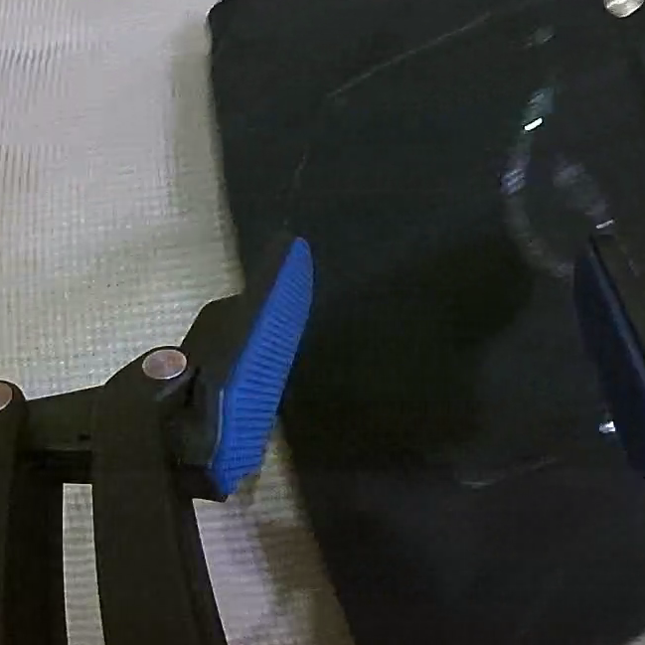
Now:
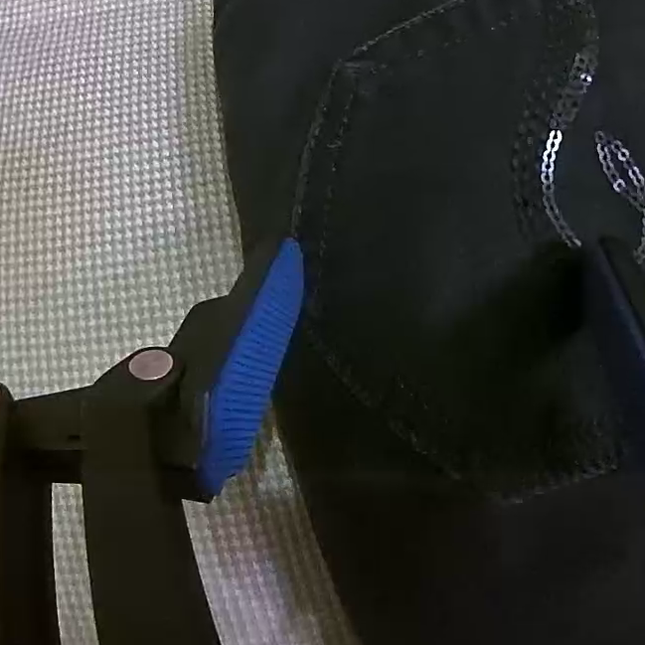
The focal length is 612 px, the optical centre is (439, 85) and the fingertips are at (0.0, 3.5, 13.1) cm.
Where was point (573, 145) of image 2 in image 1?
[539, 170]
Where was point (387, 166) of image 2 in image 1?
[366, 188]
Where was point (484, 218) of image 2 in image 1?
[462, 234]
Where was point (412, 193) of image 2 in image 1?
[387, 211]
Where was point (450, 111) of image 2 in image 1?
[423, 143]
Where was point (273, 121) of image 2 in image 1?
[266, 147]
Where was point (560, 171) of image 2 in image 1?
[527, 192]
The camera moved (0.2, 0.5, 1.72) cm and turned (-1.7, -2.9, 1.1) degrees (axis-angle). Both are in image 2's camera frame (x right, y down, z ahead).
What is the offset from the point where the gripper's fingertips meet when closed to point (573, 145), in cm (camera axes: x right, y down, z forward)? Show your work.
In image 1: (539, 170)
Lens distortion: small
With the camera's turn undone = (539, 170) rotated by (1.7, 2.9, -1.1) degrees = (572, 150)
Shift in y = 150 - 145 = 5 px, too small to triangulate
Depth by eye ~ 13.3 cm
Right of the camera = (x - centre x) * depth / focal length = (573 - 439) * 13.3 / 612 = 2.9 cm
Down from the camera = (y - centre y) * depth / focal length = (145 - 85) * 13.3 / 612 = 1.3 cm
Offset = (right, down, depth) - fingertips = (2.9, 1.3, 13.3) - (0.0, 3.5, 13.1) = (2.9, -2.2, 0.2) cm
If I closed now, would that point be between the fingertips? no
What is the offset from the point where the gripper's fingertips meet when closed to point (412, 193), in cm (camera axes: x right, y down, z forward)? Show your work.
In image 1: (387, 211)
Lens distortion: too large to triangulate
Depth by eye ~ 12.7 cm
Right of the camera = (x - centre x) * depth / focal length = (412 - 439) * 12.7 / 612 = -0.6 cm
Down from the camera = (y - centre y) * depth / focal length = (193 - 85) * 12.7 / 612 = 2.2 cm
Offset = (right, down, depth) - fingertips = (-0.6, 2.2, 12.7) - (0.0, 3.5, 13.1) = (-0.6, -1.3, -0.4) cm
If I closed now, would that point be between the fingertips? maybe
